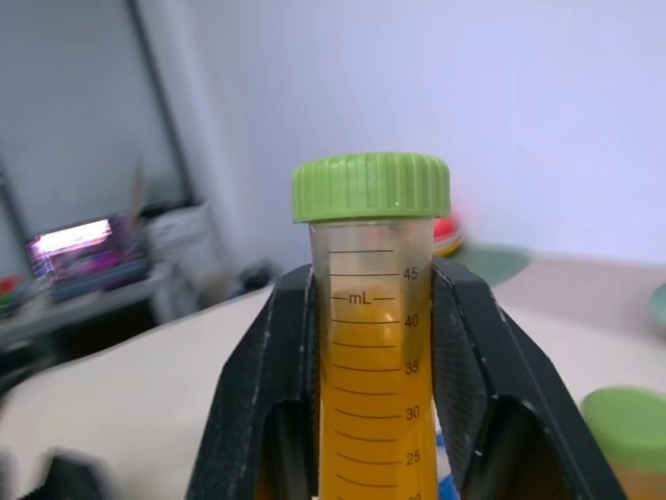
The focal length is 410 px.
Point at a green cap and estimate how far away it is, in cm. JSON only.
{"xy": [370, 184], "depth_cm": 7.4}
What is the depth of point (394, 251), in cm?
7.9
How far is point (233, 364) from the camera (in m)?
0.066
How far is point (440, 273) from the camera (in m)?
0.086
